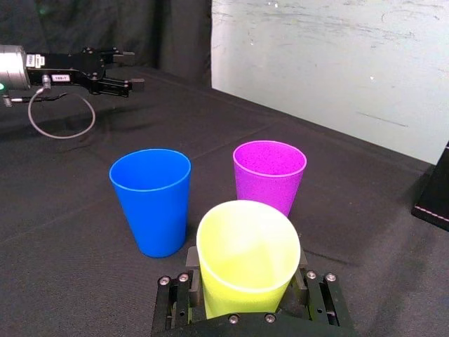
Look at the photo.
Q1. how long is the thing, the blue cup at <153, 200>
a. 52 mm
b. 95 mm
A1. b

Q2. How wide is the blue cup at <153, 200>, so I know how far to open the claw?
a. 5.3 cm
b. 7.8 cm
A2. a

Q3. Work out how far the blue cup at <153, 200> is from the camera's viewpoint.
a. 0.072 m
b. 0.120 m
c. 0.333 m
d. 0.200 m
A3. d

